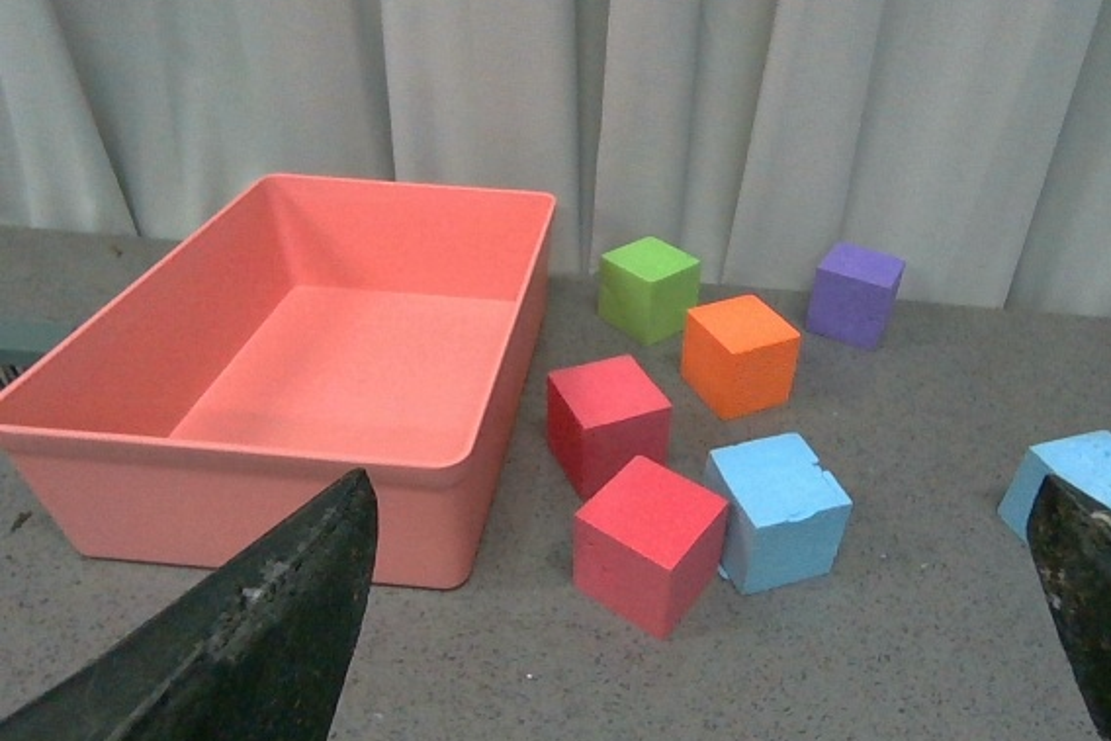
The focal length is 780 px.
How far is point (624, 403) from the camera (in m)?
0.48
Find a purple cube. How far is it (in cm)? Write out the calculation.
Location: (857, 278)
Edges: (840, 339), (866, 249)
Apparent size = sqrt((866 - 840)^2 + (339 - 249)^2) = 94 px
True size ≈ 7.9 cm
Depth = focal length * true size / apparent size = 780 * 7.9 / 94 = 65.6 cm
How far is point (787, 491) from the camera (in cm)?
42.2
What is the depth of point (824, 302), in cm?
65.3
